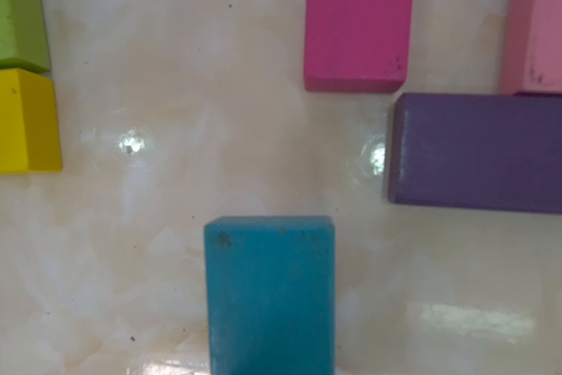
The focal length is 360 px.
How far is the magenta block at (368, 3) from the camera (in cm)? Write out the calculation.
Actual size ≈ 3.0 cm
Opposite edges: (306, 1), (412, 5)
Apparent size = √((412 - 306)² + (5 - 1)²) = 106 px
Depth = focal length × actual size / apparent size = 360 × 3.0 / 106 = 10.2 cm
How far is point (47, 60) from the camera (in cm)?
12.6
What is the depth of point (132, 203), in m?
0.130
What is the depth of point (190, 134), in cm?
12.6
